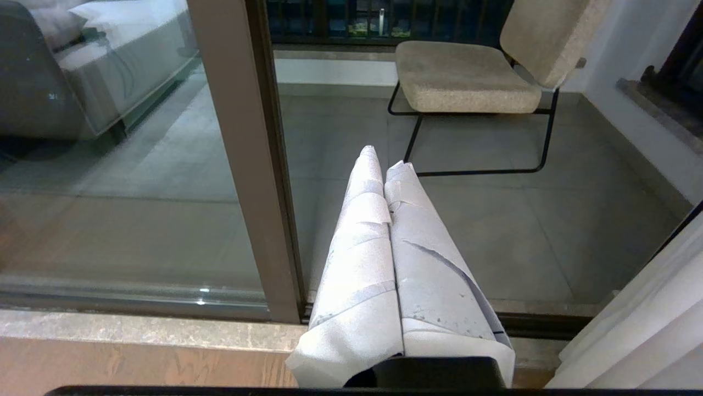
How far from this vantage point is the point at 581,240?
4.416 feet

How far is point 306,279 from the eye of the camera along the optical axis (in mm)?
1230

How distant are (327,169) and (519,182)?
0.858m

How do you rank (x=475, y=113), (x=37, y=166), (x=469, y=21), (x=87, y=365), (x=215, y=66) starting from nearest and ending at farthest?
(x=215, y=66) → (x=37, y=166) → (x=87, y=365) → (x=475, y=113) → (x=469, y=21)

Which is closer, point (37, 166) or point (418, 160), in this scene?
point (37, 166)

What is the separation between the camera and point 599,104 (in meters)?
1.927

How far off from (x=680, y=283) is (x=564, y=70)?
1.031 metres

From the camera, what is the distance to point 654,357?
65.8 cm

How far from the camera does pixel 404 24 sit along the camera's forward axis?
81.32 inches

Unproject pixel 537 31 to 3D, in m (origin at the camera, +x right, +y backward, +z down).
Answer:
(0.765, -1.472, -0.740)

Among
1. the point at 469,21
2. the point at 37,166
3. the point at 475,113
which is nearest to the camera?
the point at 37,166

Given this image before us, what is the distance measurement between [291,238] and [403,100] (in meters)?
1.409

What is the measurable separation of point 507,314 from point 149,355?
3.444 feet

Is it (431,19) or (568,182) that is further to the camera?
(431,19)

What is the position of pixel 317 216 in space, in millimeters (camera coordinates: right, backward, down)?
(-146, -1435, 34)

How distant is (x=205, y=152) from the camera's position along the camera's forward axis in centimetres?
69.0

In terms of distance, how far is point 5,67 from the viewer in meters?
0.604

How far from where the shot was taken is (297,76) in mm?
2162

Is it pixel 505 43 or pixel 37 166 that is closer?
pixel 37 166

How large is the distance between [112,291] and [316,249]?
653 mm

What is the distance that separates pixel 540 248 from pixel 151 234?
1.393 meters

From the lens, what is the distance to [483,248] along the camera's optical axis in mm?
1315

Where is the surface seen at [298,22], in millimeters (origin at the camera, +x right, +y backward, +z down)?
(-328, -2079, -1090)
